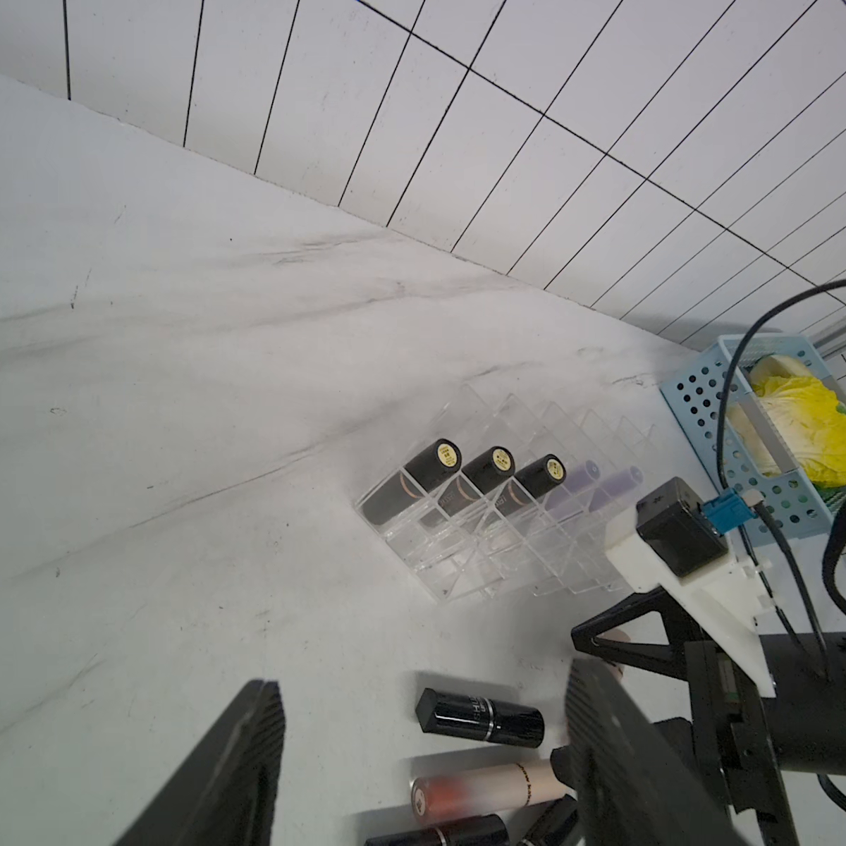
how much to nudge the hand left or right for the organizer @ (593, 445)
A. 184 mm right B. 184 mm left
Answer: A. 184 mm right
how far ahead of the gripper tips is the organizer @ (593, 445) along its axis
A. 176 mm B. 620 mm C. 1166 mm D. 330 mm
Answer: D. 330 mm
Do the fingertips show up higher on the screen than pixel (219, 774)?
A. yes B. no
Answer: A. yes
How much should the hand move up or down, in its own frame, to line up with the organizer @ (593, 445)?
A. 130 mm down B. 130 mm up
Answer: A. 130 mm down
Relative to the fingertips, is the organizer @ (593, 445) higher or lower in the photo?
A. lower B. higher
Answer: B. higher
